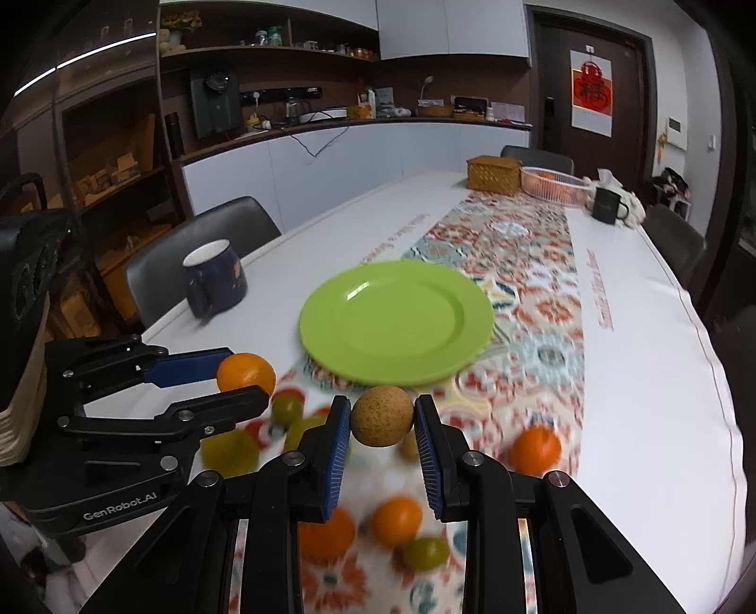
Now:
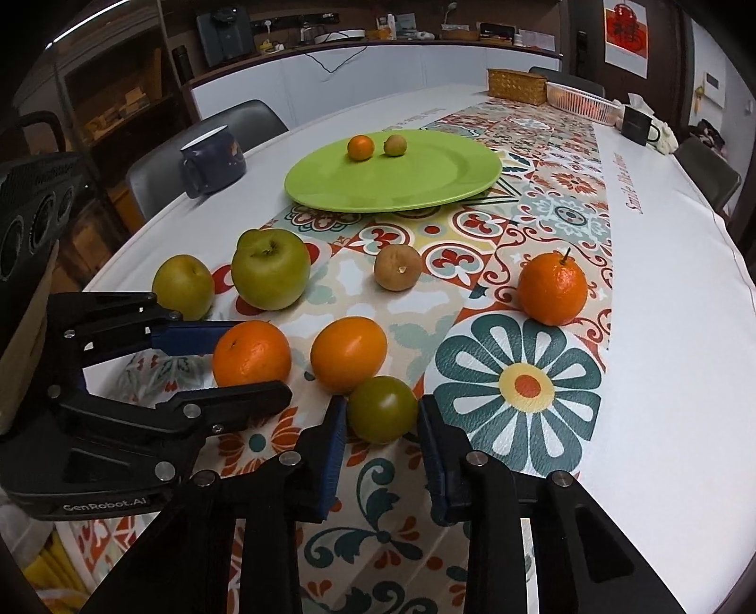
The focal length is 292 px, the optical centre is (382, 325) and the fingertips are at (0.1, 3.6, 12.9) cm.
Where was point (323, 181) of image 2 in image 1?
[334, 329]
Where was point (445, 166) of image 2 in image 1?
[443, 311]
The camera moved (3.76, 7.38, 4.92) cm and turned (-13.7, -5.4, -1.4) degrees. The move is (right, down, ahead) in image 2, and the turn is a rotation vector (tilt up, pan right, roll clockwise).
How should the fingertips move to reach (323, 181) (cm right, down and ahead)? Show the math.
Same point in image 1: (334, 329)
Lens distortion: too large to triangulate
Estimated depth ≈ 27.2 cm
Right of the camera ≈ -6.1 cm
Down from the camera ≈ -15.0 cm
Offset = (right, down, depth) − fingertips = (-6.1, -15.0, 27.2) − (0.1, 3.6, 12.9) = (-6.2, -18.6, 14.3) cm
Would the fingertips close on that exact spot? no
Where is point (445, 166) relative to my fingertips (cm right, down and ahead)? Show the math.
Same point in image 1: (443, 311)
Lens distortion: too large to triangulate
Estimated depth ≈ 26.5 cm
Right of the camera ≈ 6.6 cm
Down from the camera ≈ -16.4 cm
Offset = (right, down, depth) − fingertips = (6.6, -16.4, 26.5) − (0.1, 3.6, 12.9) = (6.5, -20.0, 13.6) cm
Would the fingertips close on that exact spot? no
